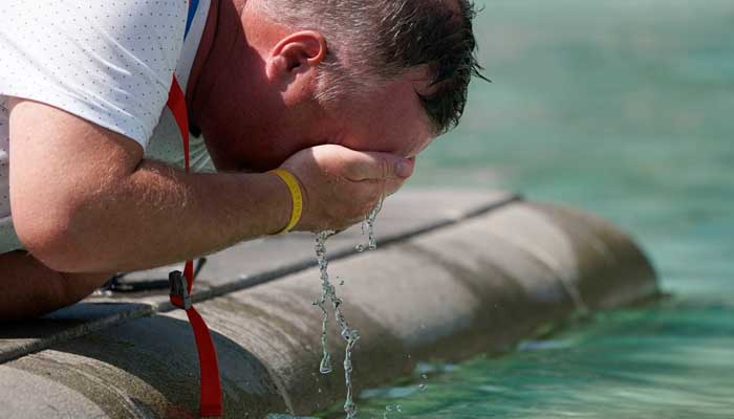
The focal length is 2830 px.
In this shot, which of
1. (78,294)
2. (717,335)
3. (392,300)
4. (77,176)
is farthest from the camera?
(717,335)

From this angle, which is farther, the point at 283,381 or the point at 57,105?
the point at 283,381

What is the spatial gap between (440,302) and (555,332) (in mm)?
1185

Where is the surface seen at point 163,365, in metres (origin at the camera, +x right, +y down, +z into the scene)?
(-0.51, 0.39, 7.06)

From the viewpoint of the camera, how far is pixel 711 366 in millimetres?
10773

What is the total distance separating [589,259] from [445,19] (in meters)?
7.09

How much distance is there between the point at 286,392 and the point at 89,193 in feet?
7.98

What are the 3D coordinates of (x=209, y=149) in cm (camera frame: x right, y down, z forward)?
(-38, -14, 679)

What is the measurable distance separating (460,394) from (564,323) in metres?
3.10

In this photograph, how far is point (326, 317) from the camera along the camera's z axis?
887cm

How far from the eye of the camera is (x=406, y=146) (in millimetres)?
6695

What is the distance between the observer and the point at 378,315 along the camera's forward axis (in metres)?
9.76

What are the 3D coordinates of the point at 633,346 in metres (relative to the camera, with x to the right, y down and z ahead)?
(1.08, 0.55, 11.48)

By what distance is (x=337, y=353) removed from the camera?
882 centimetres

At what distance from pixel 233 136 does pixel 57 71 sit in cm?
111

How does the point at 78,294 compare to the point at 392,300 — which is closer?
the point at 78,294

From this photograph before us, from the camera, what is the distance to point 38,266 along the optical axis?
7.06 m

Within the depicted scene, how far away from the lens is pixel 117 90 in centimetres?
562

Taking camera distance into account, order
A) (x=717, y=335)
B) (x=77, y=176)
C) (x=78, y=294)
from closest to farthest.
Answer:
(x=77, y=176)
(x=78, y=294)
(x=717, y=335)

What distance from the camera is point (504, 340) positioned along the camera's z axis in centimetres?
1101

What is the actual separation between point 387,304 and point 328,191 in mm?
3702

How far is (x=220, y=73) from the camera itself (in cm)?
654

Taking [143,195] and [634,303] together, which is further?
[634,303]
